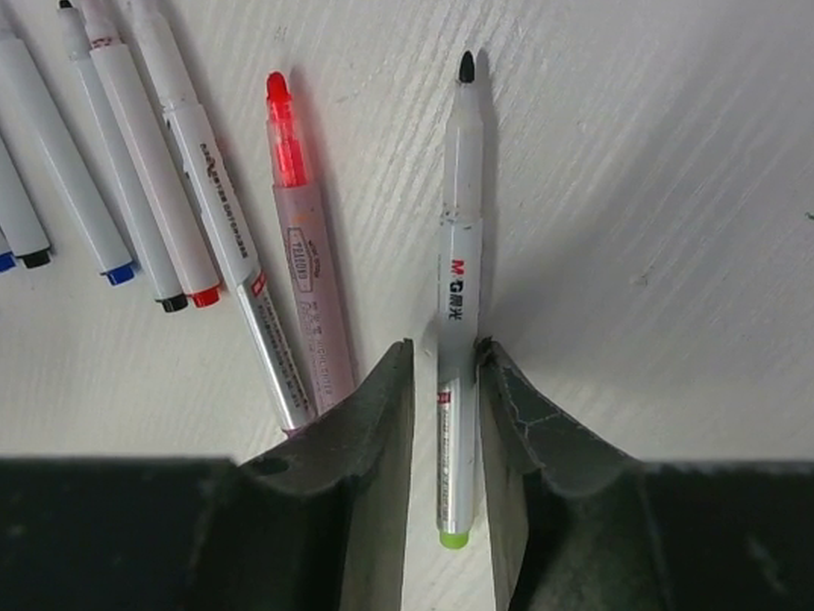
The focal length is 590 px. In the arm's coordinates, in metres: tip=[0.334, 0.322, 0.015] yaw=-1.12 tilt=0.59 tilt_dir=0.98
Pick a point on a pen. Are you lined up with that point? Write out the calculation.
Pen: at (460, 253)
Spot straight below the gripper: (447, 349)
Offset right in the picture ≈ 0.003 m
Offset up in the picture ≈ 0.025 m
Picture right, in the arm's axes = (cos(yaw), sin(yaw)) = (cos(-1.12), sin(-1.12)) = (0.436, -0.900)
Picture up, in the arm's axes = (-sin(yaw), cos(yaw)) = (0.900, 0.436)
Move = offset right * picture right + offset up * picture up = 0.003 * (0.436, -0.900) + 0.025 * (0.900, 0.436) = (0.024, 0.008) m
Target = tip + move = (0.334, 0.322) + (0.024, 0.008) = (0.358, 0.330) m
Distance to move = sqrt(0.024^2 + 0.008^2) = 0.025 m
Lined up (within 0.02 m)? 0.025 >= 0.02, so no
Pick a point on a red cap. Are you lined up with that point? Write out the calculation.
Red cap: at (206, 296)
Spot straight below the gripper: (447, 349)
Offset right in the picture ≈ -0.071 m
Offset up in the picture ≈ 0.005 m
Picture right, in the arm's axes = (cos(yaw), sin(yaw)) = (cos(-1.12), sin(-1.12)) = (0.436, -0.900)
Picture up, in the arm's axes = (-sin(yaw), cos(yaw)) = (0.900, 0.436)
Move = offset right * picture right + offset up * picture up = -0.071 * (0.436, -0.900) + 0.005 * (0.900, 0.436) = (-0.026, 0.066) m
Target = tip + move = (0.334, 0.322) + (-0.026, 0.066) = (0.308, 0.388) m
Distance to move = sqrt((-0.026)^2 + 0.066^2) = 0.071 m
Lined up (within 0.02 m)? 0.071 >= 0.02, so no
